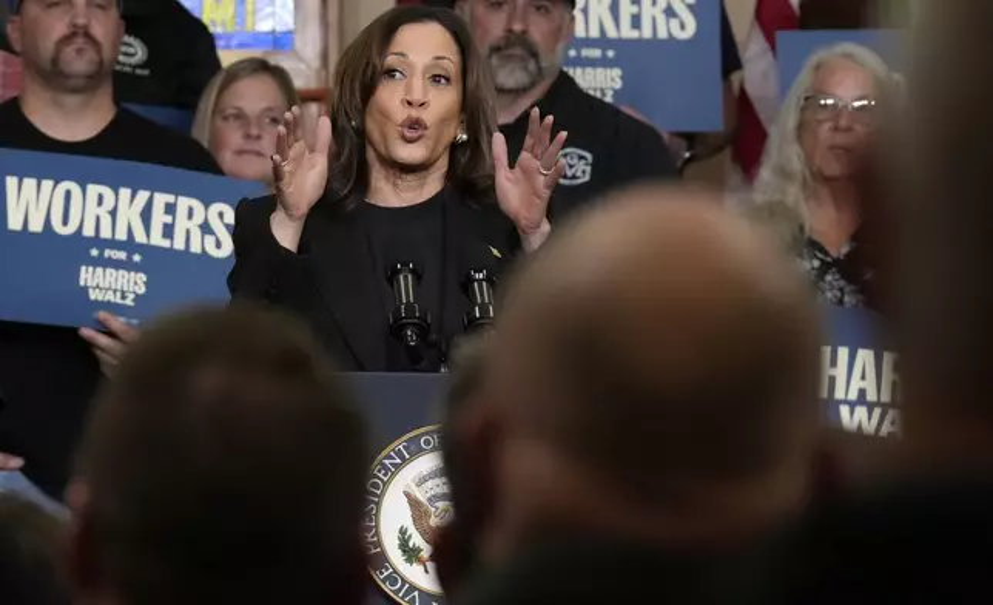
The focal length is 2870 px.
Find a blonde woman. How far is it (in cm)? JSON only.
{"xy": [828, 167], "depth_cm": 453.3}
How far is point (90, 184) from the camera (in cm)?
415.4
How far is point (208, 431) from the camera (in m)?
2.188
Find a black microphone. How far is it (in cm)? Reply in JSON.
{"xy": [409, 309], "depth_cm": 355.9}
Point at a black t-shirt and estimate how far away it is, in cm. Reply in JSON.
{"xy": [424, 255], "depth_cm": 376.5}
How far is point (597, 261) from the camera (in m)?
2.141
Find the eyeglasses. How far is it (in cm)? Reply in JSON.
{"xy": [839, 105], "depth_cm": 459.4}
